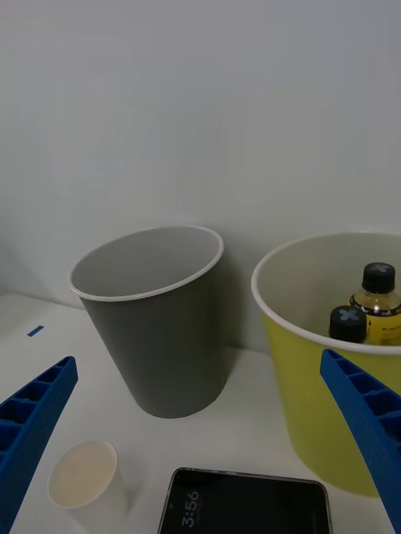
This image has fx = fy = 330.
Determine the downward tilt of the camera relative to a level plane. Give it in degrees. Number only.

27

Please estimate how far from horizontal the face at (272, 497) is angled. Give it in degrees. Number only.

3

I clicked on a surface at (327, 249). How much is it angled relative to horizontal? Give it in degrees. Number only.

79

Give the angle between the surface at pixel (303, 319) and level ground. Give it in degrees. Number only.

78

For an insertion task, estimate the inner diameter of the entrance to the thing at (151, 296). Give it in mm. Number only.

196

